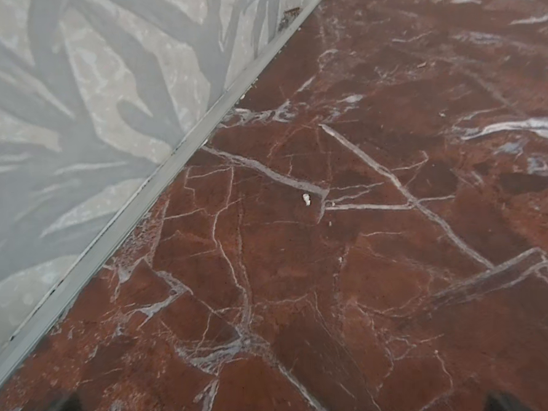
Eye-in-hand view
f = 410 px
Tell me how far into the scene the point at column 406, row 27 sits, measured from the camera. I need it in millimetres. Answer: 337 millimetres
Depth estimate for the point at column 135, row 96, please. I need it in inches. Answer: 13.3 inches
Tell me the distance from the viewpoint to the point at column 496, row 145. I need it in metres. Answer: 0.247 metres
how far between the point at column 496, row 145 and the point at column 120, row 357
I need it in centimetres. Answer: 24.2 centimetres
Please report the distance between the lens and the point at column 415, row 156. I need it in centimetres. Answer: 25.6 centimetres
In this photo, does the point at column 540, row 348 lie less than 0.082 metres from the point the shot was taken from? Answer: Nope
